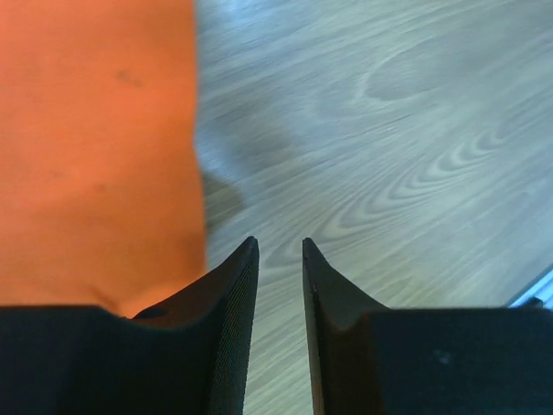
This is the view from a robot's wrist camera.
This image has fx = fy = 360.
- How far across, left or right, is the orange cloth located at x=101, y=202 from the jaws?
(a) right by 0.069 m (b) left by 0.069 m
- b
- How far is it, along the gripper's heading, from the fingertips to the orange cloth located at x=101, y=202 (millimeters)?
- 8 mm
